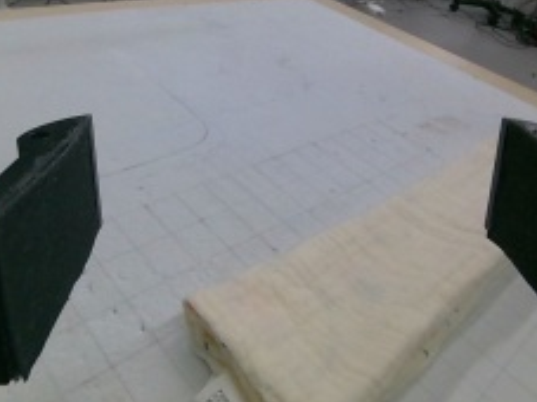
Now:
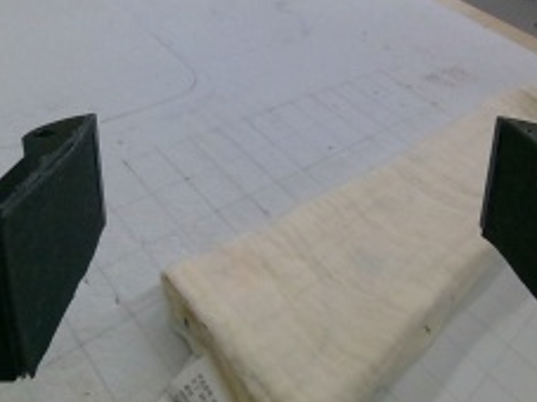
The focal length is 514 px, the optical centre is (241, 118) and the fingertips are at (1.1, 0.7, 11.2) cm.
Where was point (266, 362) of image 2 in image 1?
[279, 375]
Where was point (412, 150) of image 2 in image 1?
[408, 191]
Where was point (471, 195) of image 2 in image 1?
[463, 230]
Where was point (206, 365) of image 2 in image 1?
[226, 382]
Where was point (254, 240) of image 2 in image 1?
[265, 271]
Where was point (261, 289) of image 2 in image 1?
[272, 314]
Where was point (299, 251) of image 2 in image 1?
[306, 281]
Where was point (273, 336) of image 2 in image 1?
[284, 354]
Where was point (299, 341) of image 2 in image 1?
[308, 358]
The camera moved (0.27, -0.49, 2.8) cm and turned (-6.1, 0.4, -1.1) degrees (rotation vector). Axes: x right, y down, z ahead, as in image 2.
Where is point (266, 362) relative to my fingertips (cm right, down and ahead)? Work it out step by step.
Same point in image 1: (279, 375)
Lens distortion: small
With the camera's turn undone = (279, 375) rotated by (6.1, -0.4, 1.1) degrees = (270, 310)
Shift in y = 310 − 362 = -52 px
Pixels from centre = 310 − 118 = 192 px
Depth = (focal length × move down − pixels from centre × move ahead) ÷ shift = (514 × (-0.49) − 192 × 2.8) ÷ (-52) = (-251.86 − 537.6) ÷ (-52) = -789.46 ÷ (-52) = 15.2 cm
Right of the camera = (x − centre x) × depth ÷ focal length = (266 − 241) × 15.2 ÷ 514 = 0.7 cm
Down from the camera = (y − centre y) × depth ÷ focal length = (362 − 118) × 15.2 ÷ 514 = 7.2 cm
Offset = (right, down, depth) − fingertips = (0.7, 7.2, 15.2) − (1.1, 0.7, 11.2) = (-0.4, 6.5, 4.0) cm
Between the fingers? no
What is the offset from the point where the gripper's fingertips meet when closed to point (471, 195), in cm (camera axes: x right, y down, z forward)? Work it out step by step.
Same point in image 1: (463, 230)
Lens distortion: small
With the camera's turn undone = (463, 230) rotated by (6.1, -0.4, 1.1) degrees = (453, 178)
Shift in x = 453 − 471 = -18 px
Pixels from centre = 453 − 241 = 212 px
Depth = (focal length × move right − pixels from centre × move ahead) ÷ shift = (514 × 0.27 − 212 × 2.8) ÷ (-18) = (138.78 − 593.6) ÷ (-18) = -454.82 ÷ (-18) = 25.3 cm
Right of the camera = (x − centre x) × depth ÷ focal length = (471 − 241) × 25.3 ÷ 514 = 11.3 cm
Down from the camera = (y − centre y) × depth ÷ focal length = (195 − 118) × 25.3 ÷ 514 = 3.8 cm
Offset = (right, down, depth) − fingertips = (11.3, 3.8, 25.3) − (1.1, 0.7, 11.2) = (10.2, 3.1, 14.1) cm
Between the fingers? no
